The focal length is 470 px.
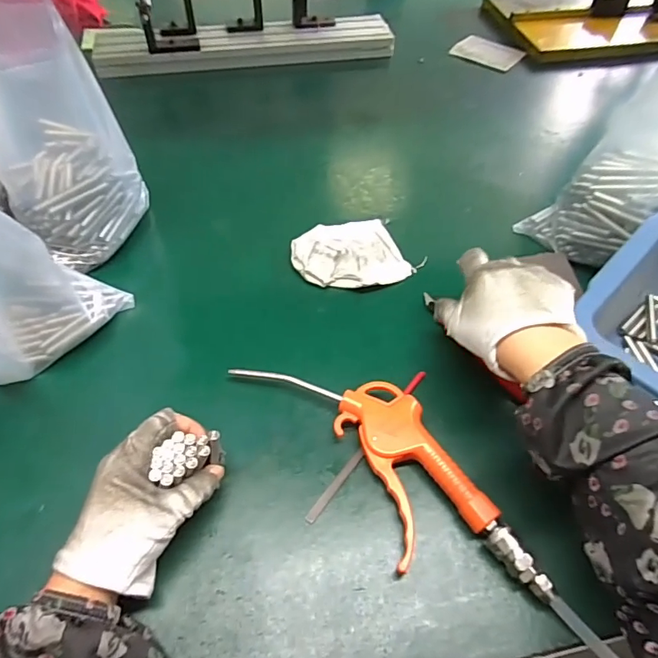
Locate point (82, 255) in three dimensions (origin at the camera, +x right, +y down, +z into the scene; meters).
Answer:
(-0.252, -0.076, 0.484)

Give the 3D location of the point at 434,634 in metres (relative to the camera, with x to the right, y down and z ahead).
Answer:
(0.068, 0.196, 0.304)

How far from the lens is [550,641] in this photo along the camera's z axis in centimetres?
30.5

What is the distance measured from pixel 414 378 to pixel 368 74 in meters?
0.667

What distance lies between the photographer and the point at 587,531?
0.297 meters

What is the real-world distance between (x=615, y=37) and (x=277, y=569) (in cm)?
114.8

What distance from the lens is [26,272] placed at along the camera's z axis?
347 millimetres

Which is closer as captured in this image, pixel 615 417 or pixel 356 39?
pixel 615 417

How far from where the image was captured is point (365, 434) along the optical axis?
0.366 metres

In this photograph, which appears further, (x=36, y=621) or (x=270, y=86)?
(x=270, y=86)

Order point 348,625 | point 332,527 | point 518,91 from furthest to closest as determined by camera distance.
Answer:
point 518,91, point 332,527, point 348,625

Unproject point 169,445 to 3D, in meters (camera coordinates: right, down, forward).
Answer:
(-0.108, 0.079, 0.322)

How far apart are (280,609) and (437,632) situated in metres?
0.102

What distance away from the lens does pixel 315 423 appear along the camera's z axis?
0.392 m

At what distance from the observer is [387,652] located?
29.8cm

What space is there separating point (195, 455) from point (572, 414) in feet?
0.792

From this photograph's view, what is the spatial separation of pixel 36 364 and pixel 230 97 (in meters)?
0.628

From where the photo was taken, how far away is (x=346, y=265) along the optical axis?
494 mm

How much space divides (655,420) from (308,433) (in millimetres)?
236

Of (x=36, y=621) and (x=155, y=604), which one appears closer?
(x=36, y=621)

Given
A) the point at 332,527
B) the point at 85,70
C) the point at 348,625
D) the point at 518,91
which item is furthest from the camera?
the point at 518,91

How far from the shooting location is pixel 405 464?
1.223ft

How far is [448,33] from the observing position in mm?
922
